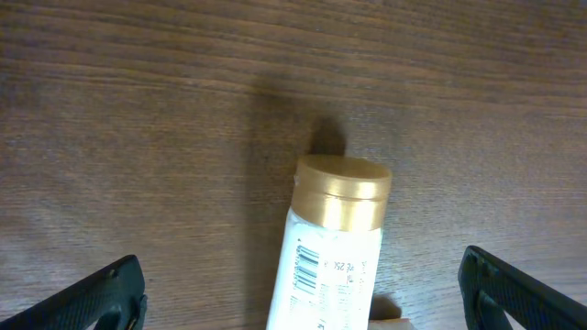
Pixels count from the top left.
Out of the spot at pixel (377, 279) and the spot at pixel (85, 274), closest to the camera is the spot at pixel (85, 274).
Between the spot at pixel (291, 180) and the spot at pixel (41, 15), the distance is 13.8cm.
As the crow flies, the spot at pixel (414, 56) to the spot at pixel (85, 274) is 22.1cm.
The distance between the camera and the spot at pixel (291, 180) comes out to 17.4cm.
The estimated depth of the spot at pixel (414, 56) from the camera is 17.1cm.
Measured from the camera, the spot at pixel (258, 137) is 16.4cm away.
